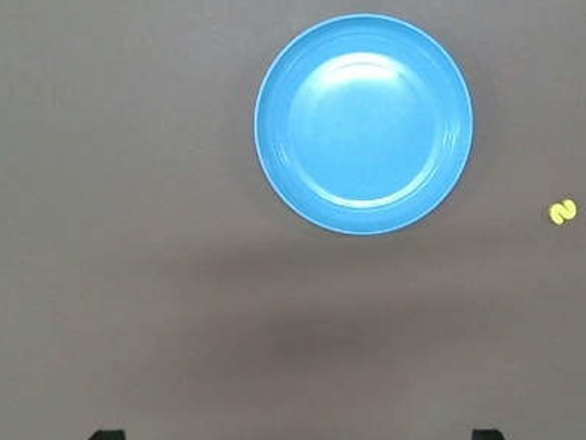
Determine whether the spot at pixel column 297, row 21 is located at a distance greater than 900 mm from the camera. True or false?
False.
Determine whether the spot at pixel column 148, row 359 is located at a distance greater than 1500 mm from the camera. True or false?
False.
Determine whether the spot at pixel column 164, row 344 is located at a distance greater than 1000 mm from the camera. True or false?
False.
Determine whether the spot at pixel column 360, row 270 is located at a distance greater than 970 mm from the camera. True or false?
False.
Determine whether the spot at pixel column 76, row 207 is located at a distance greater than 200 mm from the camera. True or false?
True.
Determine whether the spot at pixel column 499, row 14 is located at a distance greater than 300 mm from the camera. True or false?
True.
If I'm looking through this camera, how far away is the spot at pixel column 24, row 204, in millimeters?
586 mm.
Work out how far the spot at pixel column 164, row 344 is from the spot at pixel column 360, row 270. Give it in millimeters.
213 mm.
